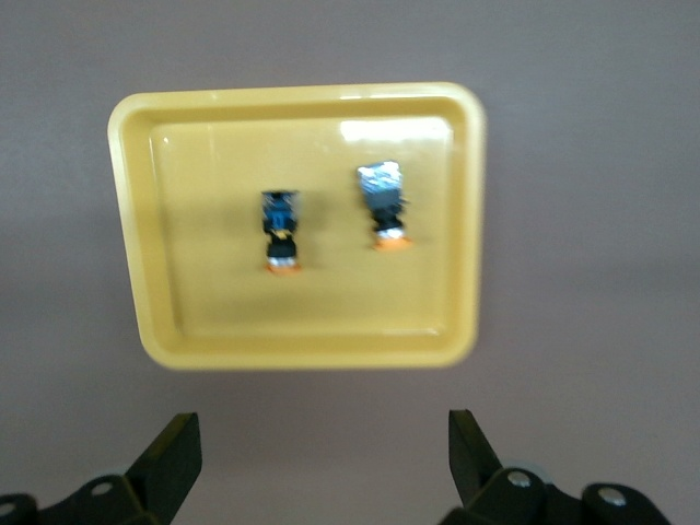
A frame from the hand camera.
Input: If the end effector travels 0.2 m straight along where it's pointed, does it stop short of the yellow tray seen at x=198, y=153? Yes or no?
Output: Yes.
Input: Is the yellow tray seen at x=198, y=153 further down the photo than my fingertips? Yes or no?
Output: No.
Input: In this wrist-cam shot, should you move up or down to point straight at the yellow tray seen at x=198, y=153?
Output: Up.
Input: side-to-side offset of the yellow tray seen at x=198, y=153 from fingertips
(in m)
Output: Left 0.133 m.
